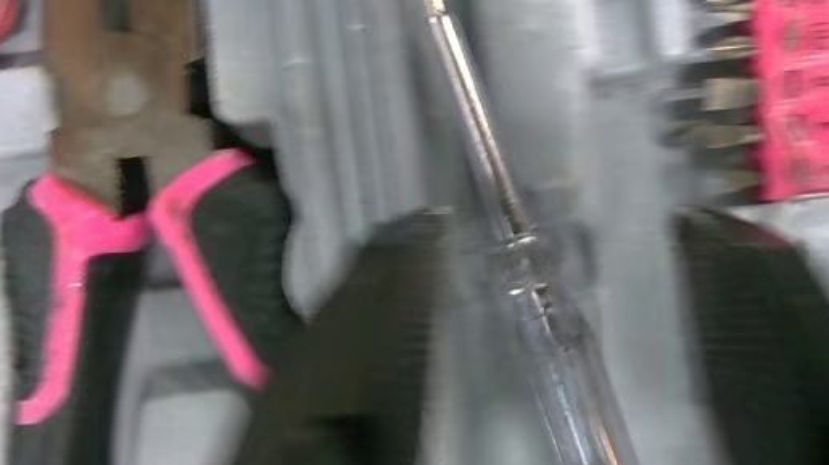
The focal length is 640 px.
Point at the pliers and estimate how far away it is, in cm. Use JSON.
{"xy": [140, 171], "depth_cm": 11.0}
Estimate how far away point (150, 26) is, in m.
0.11
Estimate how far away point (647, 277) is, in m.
0.12
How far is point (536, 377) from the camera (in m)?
0.11
